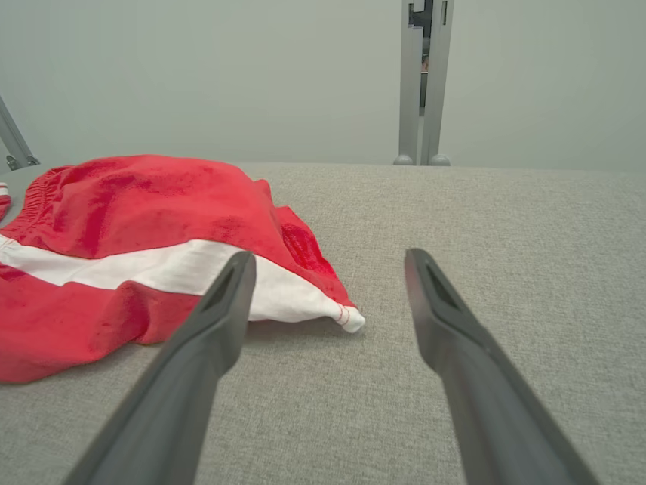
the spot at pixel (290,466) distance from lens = 18.2 centimeters
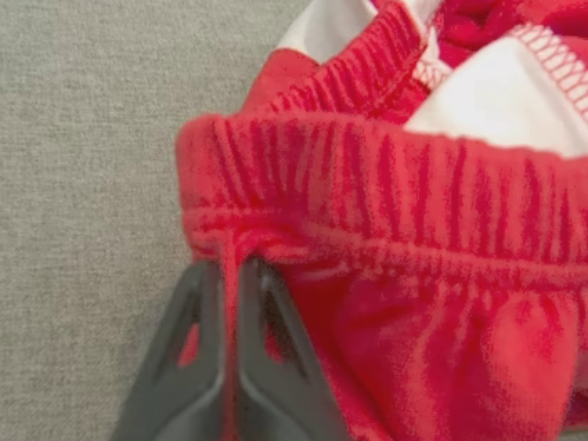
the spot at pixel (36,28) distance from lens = 22.9 centimeters
